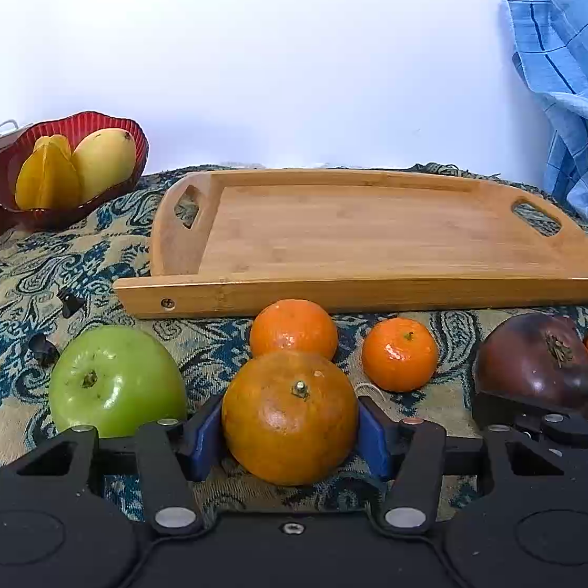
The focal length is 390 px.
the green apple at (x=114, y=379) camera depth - 12.4 centimeters
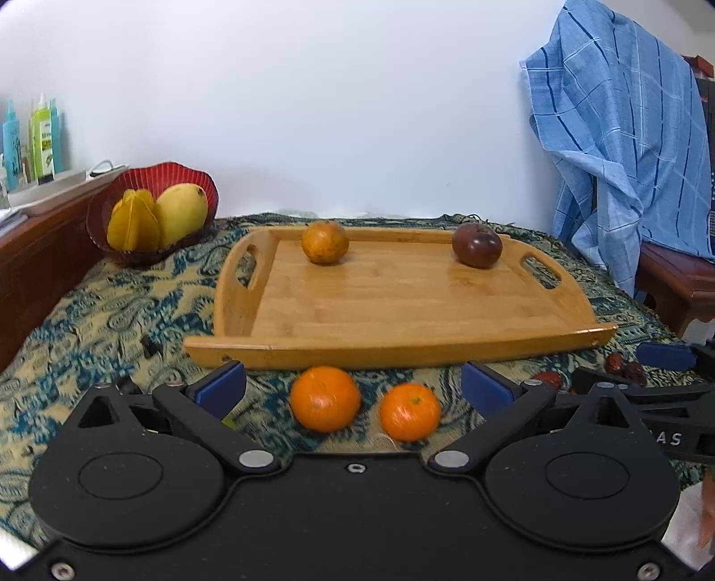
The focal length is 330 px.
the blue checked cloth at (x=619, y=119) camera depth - 45.6 centimeters
